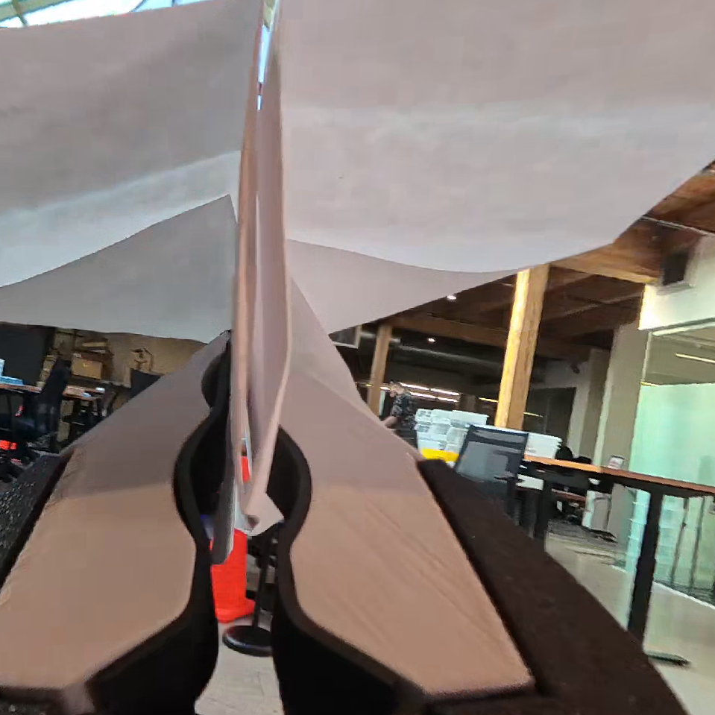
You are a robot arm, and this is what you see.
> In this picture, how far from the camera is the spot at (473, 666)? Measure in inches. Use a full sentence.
The spot at (473, 666) lies at roughly 3 in from the camera.
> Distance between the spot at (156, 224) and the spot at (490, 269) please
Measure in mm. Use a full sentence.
The spot at (490, 269) lies at a distance from the spot at (156, 224) of about 69 mm.
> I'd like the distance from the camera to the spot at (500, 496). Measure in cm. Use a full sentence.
The spot at (500, 496) sits 385 cm from the camera.
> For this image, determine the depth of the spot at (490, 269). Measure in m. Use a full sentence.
The z-distance from the camera to the spot at (490, 269) is 0.13 m.
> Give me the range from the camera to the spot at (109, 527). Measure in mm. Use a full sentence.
The spot at (109, 527) appears at a camera distance of 77 mm.
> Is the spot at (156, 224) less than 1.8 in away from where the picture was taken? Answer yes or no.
No
